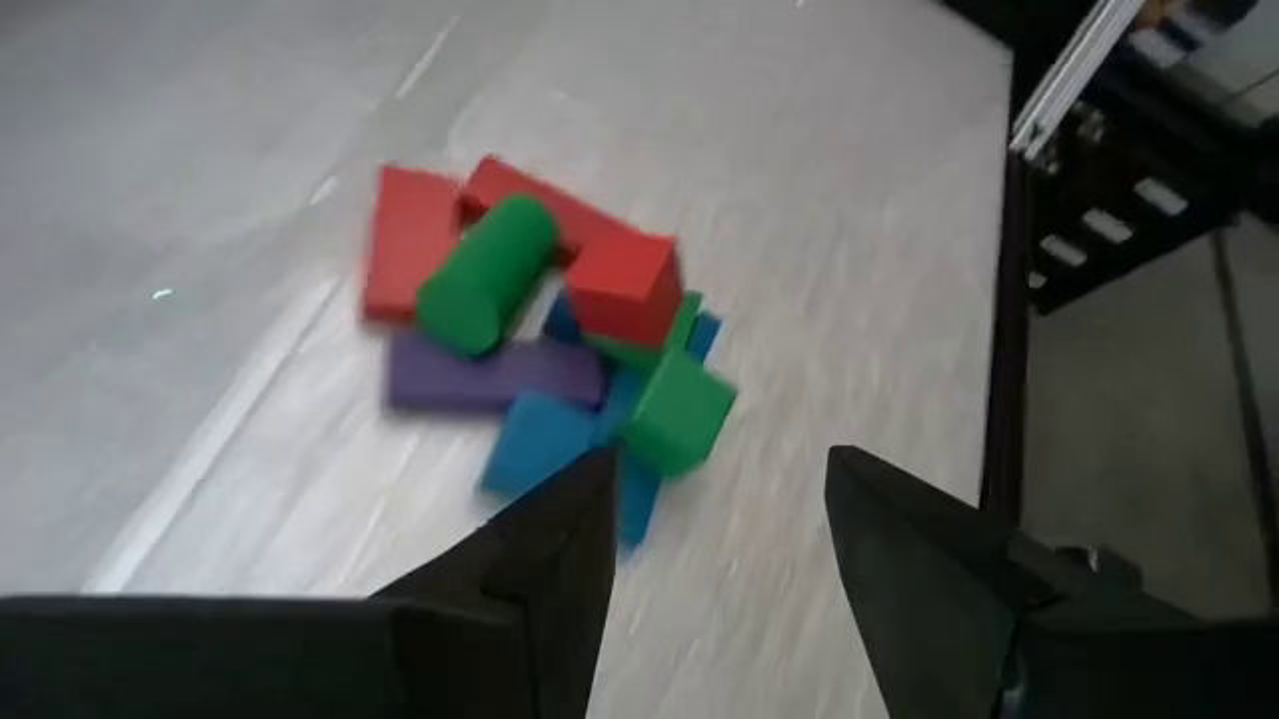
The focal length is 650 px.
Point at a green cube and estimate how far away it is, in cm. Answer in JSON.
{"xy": [672, 426], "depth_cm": 21.2}
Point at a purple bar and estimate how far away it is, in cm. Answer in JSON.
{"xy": [436, 380], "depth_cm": 21.9}
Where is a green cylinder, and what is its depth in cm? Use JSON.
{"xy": [472, 296], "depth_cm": 20.7}
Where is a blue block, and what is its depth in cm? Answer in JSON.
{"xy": [548, 428], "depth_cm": 21.2}
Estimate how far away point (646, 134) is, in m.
0.321
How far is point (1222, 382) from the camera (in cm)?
179.8
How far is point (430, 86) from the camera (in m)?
0.287
